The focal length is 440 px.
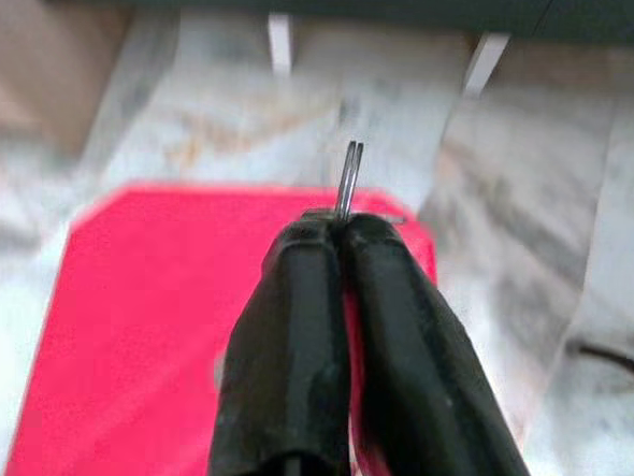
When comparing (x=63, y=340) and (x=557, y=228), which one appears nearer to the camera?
(x=63, y=340)

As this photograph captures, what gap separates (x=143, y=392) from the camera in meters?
0.257

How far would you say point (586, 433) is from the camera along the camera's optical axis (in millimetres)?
663

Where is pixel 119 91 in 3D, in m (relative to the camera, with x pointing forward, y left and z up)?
(0.890, 0.407, 0.301)

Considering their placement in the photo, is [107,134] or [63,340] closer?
[63,340]

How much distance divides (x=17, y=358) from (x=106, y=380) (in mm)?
571

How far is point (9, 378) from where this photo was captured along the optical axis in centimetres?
68.3

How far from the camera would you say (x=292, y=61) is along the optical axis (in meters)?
0.903

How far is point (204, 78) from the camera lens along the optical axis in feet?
2.948

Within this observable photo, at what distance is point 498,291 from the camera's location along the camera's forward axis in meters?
0.744

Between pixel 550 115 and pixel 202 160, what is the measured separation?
2.303 feet

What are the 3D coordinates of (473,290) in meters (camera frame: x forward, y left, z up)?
(0.744, -0.267, -0.090)

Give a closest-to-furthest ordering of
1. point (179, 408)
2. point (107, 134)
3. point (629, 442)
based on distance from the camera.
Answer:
point (179, 408) → point (629, 442) → point (107, 134)

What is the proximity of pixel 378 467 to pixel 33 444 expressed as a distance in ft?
0.876

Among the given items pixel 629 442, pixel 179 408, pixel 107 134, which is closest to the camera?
pixel 179 408

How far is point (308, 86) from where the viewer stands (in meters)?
0.891

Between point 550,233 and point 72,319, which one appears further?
point 550,233

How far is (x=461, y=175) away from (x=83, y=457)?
0.748 metres

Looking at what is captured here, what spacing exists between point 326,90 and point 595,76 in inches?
22.44

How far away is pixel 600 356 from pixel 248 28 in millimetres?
916

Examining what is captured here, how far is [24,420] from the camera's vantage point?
254 millimetres

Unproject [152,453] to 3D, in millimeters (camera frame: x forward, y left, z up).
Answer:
(244, 93, -122)

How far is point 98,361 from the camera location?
265 millimetres
